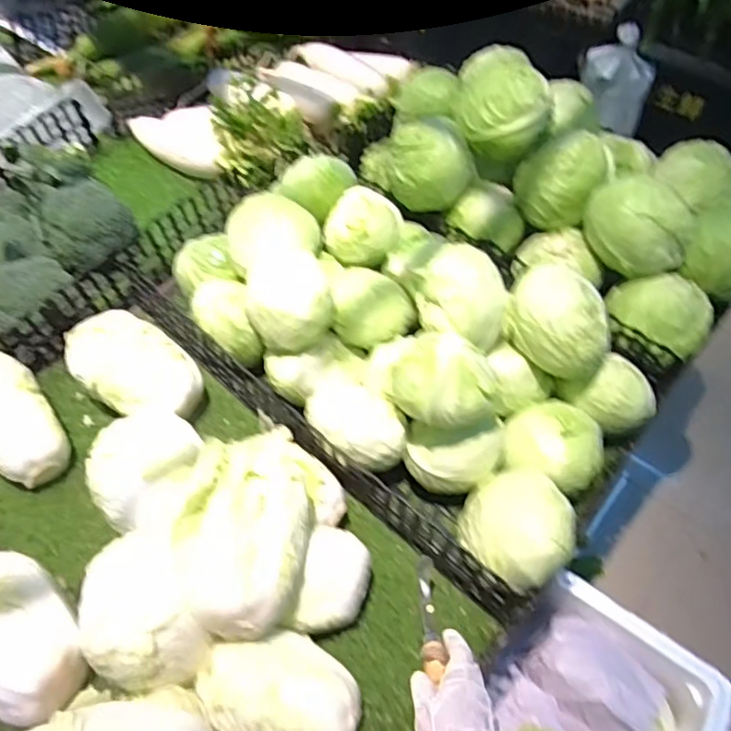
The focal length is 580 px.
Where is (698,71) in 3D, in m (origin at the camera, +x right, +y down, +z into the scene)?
(0.962, -0.850, 1.687)

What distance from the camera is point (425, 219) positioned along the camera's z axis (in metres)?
1.00

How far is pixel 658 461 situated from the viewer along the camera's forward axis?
70.12 inches

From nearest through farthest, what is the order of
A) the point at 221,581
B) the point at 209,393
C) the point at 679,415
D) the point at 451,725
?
the point at 451,725 → the point at 221,581 → the point at 209,393 → the point at 679,415

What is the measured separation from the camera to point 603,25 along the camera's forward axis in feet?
5.79

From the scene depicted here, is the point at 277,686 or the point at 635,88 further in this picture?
the point at 635,88

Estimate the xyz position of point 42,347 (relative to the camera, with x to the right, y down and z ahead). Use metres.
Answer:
(-0.472, -0.026, 0.854)

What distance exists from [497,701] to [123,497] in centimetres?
60.7

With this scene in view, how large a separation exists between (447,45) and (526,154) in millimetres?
1476

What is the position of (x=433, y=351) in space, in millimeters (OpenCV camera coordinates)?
(74, -16, 638)

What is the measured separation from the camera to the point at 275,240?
772 millimetres

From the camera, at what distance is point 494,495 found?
27.11 inches

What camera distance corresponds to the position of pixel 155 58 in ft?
4.02

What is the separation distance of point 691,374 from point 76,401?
1.67m

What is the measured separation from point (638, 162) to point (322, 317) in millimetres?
641

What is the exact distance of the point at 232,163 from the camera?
0.99 metres

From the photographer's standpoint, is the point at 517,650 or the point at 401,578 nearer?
the point at 401,578

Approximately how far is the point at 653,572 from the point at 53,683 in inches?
57.47

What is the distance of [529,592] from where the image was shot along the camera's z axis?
661mm

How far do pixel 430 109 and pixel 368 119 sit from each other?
203mm

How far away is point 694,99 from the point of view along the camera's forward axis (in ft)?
5.72

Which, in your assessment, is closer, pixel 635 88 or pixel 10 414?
pixel 10 414

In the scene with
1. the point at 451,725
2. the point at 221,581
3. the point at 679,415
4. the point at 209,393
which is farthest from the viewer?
the point at 679,415
